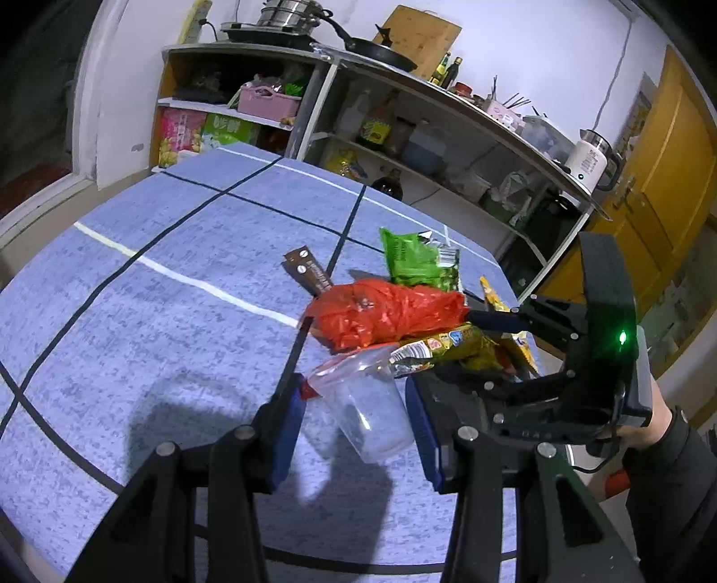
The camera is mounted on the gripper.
> Which object, pixel (508, 126) or the green snack wrapper, has more distance to the camera? Answer in a sentence.
Between pixel (508, 126) and the green snack wrapper, the more distant from the lens is pixel (508, 126).
> Is a yellow snack packet in the frame?
Yes.
> distance from camera to the crumpled red plastic bag at pixel (386, 314)? Answer in a sentence.
Looking through the camera, the crumpled red plastic bag at pixel (386, 314) is about 189 mm away.
> What depth does the camera see the blue table at pixel (135, 314) at? Answer in a sentence.
In camera coordinates, the blue table at pixel (135, 314) has a depth of 147 mm.
